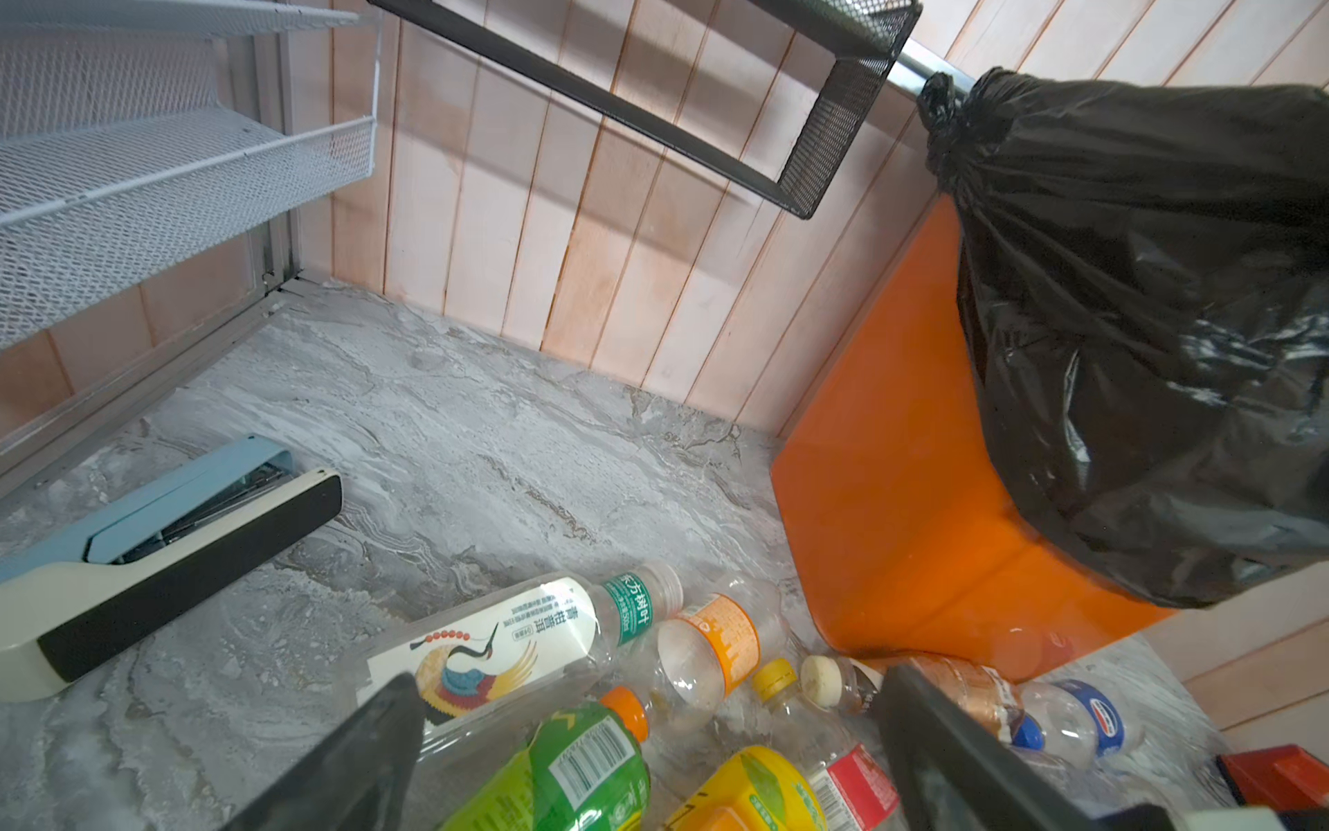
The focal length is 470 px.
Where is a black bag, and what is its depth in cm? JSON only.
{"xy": [1142, 203], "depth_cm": 23.1}
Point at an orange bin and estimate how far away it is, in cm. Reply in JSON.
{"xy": [925, 566], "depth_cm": 33.6}
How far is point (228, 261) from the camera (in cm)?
45.6
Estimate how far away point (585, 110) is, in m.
0.452
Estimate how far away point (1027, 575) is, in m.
0.319
